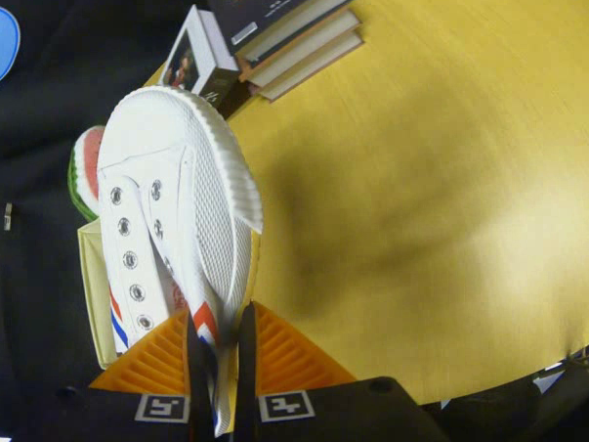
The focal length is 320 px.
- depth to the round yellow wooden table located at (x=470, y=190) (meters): 0.30
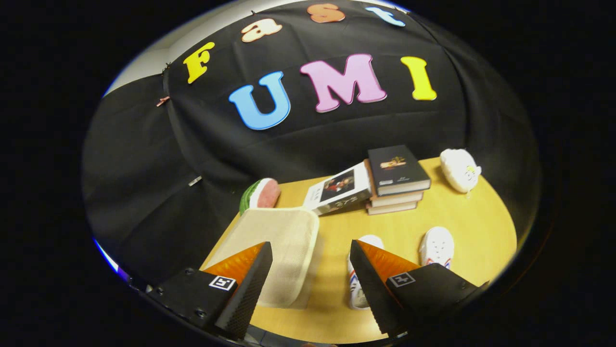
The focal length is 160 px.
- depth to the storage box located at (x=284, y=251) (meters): 0.28
